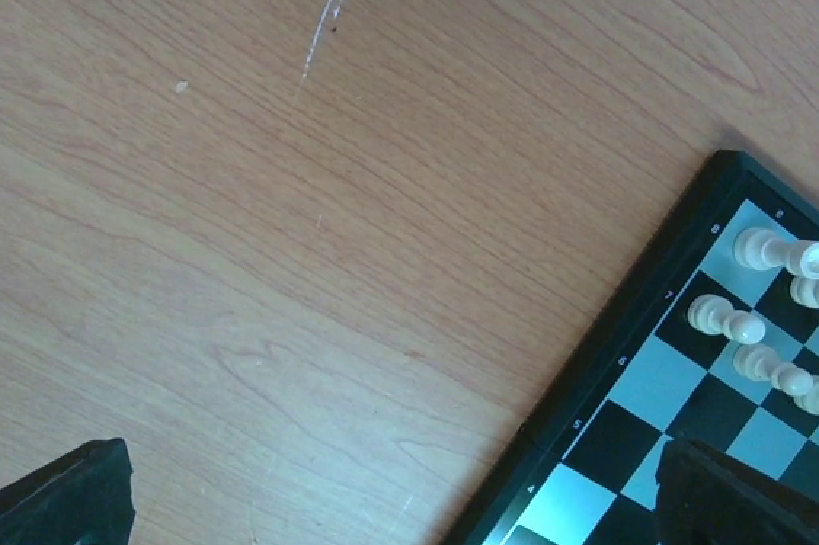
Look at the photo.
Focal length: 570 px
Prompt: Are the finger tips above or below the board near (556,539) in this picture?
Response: Above.

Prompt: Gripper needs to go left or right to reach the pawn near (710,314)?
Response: right

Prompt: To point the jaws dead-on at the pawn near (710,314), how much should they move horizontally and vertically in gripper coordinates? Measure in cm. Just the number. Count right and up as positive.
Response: (12.3, -3.6)

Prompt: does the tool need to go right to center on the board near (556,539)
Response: Yes.

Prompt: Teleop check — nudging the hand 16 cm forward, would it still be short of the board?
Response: No.

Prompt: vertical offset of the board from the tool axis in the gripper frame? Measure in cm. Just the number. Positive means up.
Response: -13.5

